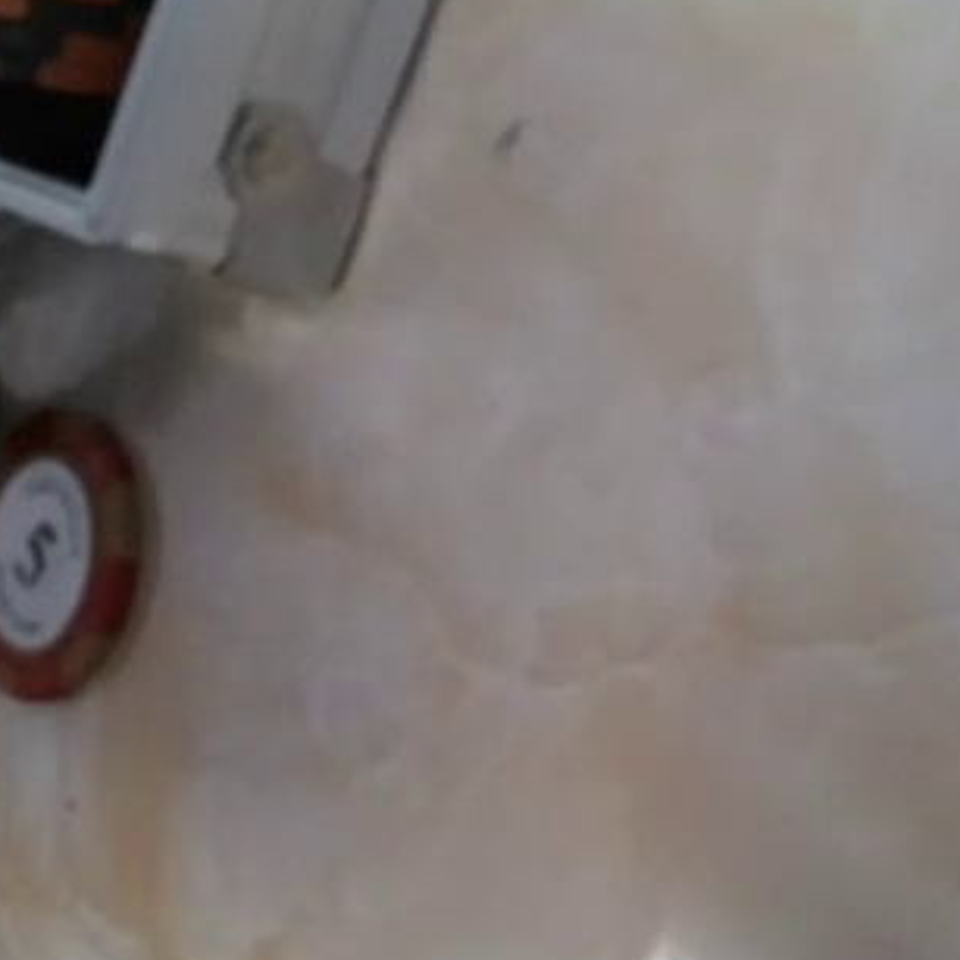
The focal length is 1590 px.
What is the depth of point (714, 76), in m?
0.147
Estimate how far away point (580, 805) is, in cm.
15.1
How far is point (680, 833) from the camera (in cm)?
14.3
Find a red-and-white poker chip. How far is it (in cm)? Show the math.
Location: (51, 567)
Endpoints: (37, 703), (66, 413)
Apparent size = √((66 − 37)² + (703 − 413)²) = 291 px
Real size ≈ 3.9 cm
Distance = focal length × real size / apparent size = 1590 × 3.9 / 291 = 21.3 cm
